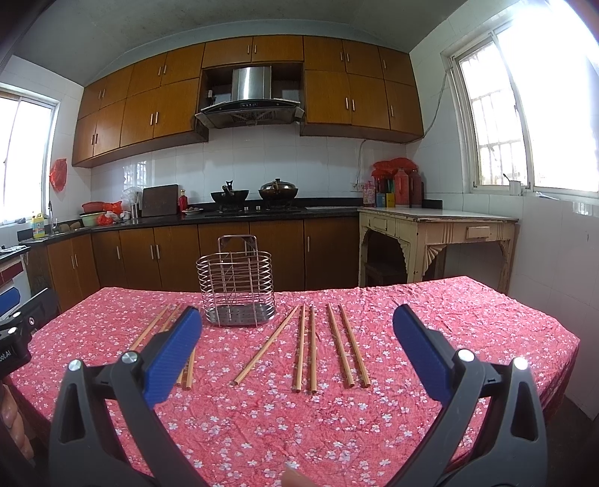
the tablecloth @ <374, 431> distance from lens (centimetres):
18
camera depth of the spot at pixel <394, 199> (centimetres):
193
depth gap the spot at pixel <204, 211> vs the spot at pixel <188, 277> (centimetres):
37
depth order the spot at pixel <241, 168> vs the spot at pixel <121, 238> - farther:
spot at pixel <241, 168>
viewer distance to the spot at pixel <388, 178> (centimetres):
198
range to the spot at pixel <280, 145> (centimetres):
201
